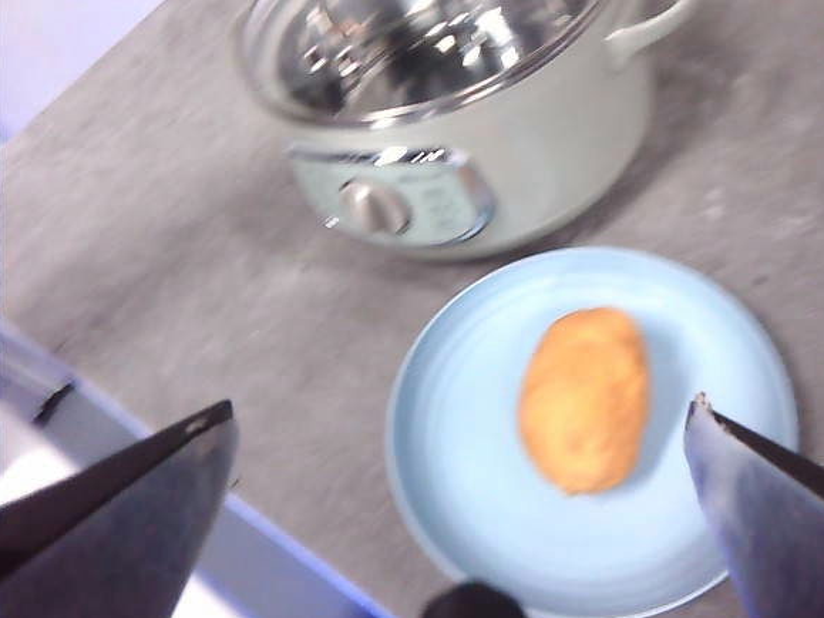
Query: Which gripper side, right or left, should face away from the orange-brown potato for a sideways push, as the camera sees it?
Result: left
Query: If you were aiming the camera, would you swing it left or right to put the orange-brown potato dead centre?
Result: right
